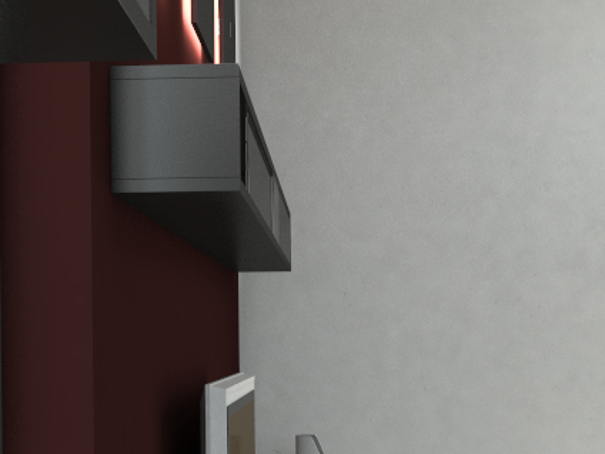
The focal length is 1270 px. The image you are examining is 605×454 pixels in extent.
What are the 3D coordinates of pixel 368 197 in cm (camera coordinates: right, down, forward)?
(36, -16, 700)

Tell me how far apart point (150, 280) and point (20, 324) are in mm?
902

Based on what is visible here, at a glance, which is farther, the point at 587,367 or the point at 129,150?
the point at 587,367

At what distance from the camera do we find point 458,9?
7080 mm

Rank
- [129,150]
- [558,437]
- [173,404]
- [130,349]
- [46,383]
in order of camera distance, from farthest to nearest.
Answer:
[558,437] → [173,404] → [130,349] → [129,150] → [46,383]

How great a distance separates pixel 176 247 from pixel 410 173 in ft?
9.79

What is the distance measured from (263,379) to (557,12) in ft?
8.45

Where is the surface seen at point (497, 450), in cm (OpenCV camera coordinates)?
(107, 122, 686)

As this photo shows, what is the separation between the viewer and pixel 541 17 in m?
7.06

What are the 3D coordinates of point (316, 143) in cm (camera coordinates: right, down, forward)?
(7, -46, 704)

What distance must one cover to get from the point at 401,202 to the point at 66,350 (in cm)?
442

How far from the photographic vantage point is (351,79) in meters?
7.06

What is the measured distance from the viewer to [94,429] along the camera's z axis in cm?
272

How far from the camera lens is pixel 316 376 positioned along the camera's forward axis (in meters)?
6.92

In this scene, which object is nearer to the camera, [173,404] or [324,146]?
[173,404]

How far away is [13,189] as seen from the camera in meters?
2.75

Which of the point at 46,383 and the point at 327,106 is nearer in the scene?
the point at 46,383

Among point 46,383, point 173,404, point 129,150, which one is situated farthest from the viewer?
point 173,404

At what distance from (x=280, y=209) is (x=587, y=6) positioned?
2616 millimetres

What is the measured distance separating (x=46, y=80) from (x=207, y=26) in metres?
2.20

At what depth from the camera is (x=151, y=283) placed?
3.64 metres

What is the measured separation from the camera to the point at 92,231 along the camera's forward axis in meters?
2.75

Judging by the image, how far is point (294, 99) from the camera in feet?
23.2
